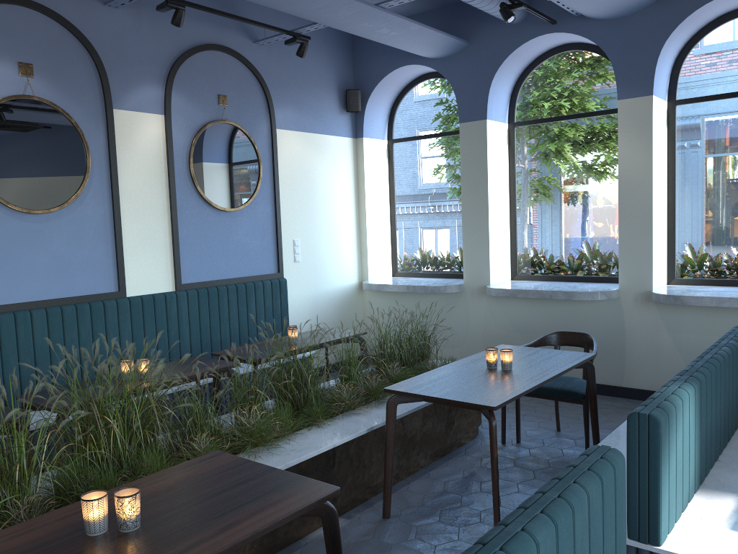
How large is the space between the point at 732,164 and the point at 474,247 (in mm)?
2444

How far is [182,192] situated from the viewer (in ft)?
18.7

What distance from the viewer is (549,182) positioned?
6633 mm

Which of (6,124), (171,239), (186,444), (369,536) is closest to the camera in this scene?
(186,444)

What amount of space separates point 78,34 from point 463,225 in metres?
3.94

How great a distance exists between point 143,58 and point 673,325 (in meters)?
5.06

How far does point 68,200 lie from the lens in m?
4.88

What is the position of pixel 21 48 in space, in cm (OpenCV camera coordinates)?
(-250, -164, 461)

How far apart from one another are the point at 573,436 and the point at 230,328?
125 inches

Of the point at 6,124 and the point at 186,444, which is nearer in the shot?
the point at 186,444

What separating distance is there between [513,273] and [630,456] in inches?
183

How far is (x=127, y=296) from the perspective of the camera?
209 inches

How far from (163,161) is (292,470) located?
3268 mm

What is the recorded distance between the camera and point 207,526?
2.01 meters

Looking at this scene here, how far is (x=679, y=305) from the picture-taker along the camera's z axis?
549 centimetres

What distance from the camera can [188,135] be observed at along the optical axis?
5728 millimetres

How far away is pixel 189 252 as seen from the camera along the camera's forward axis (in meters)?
5.77

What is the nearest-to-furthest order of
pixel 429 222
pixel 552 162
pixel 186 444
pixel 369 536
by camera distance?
pixel 186 444 < pixel 369 536 < pixel 552 162 < pixel 429 222

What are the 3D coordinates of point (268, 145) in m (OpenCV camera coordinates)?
(-1.02, -1.33, 6.47)

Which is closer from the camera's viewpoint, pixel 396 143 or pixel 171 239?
pixel 171 239

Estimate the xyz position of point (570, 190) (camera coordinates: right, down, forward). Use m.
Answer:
(2.05, -0.88, 6.50)

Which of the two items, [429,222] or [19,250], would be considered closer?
[19,250]

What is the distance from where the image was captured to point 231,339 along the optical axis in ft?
19.9
